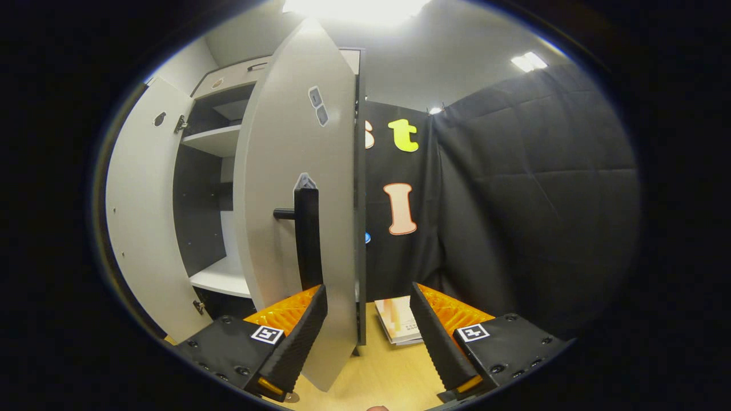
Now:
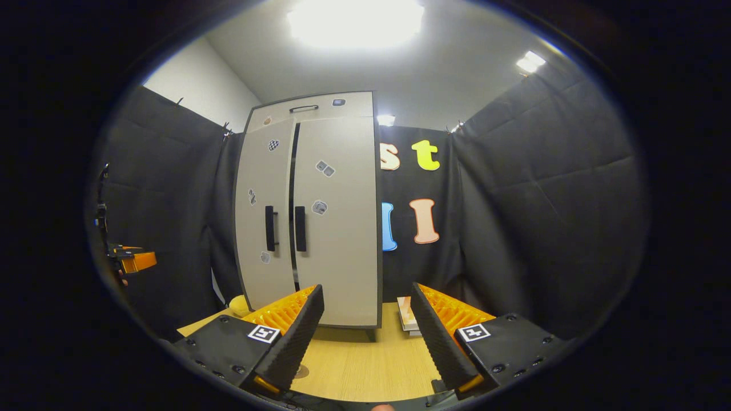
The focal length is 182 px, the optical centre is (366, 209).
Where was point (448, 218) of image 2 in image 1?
[424, 206]
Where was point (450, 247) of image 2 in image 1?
[427, 238]
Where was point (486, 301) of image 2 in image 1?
[468, 298]
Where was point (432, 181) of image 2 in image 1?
[409, 164]
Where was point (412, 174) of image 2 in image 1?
[387, 155]
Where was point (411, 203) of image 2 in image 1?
[386, 188]
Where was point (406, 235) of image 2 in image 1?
[380, 224]
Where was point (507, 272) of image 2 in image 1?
[494, 268]
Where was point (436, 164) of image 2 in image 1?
[415, 146]
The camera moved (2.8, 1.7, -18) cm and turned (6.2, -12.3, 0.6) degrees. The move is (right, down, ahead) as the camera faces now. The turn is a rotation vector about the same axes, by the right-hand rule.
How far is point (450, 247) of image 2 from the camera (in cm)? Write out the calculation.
In image 1: (427, 238)
Lens distortion: too large to triangulate
Depth: about 113.3 cm
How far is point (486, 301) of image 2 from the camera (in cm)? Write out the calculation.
In image 1: (468, 298)
Lens distortion: too large to triangulate
Depth: about 77.4 cm
